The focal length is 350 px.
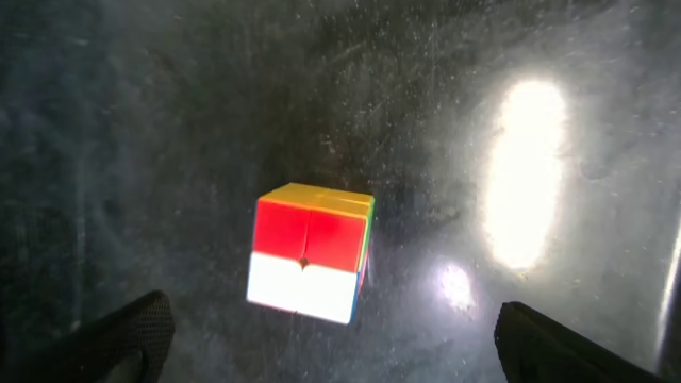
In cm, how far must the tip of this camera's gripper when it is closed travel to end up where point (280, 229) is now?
7.3

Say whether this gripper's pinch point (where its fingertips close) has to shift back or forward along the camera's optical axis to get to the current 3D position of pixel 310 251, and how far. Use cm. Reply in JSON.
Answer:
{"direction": "forward", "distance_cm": 6.4}

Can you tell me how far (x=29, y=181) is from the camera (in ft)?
0.791

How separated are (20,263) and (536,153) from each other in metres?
0.352

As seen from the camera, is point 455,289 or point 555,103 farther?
point 455,289

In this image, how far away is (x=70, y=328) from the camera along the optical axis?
0.836 feet

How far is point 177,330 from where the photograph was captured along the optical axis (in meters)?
0.241

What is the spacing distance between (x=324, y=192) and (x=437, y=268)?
80mm

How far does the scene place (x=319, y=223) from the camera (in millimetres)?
161

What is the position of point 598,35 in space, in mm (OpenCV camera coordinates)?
(129, -79, 172)

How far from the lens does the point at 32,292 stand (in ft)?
0.837

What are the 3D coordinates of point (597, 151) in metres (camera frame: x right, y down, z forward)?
(0.134, -0.022, 0.179)

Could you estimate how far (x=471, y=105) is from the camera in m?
0.187

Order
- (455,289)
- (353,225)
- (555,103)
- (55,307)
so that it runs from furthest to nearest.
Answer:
(55,307), (455,289), (555,103), (353,225)

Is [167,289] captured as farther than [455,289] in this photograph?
Yes

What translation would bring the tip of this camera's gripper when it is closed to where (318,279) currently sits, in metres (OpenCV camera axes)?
(-0.010, 0.009, 0.066)

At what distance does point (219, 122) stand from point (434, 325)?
178 mm

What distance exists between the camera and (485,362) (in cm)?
20.5

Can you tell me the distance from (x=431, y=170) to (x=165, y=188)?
167 millimetres

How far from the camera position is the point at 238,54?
0.204 metres

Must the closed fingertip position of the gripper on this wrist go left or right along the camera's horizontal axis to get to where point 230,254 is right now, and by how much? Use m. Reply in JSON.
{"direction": "left", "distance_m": 0.070}

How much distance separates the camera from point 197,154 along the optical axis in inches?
8.59

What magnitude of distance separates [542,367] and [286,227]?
11.4 centimetres

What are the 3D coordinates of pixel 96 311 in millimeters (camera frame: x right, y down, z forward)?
(-175, 84, 249)

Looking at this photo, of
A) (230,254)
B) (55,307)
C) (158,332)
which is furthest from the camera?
(55,307)

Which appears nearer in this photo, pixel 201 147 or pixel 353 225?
pixel 353 225

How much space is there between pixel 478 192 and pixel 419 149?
1.57 inches
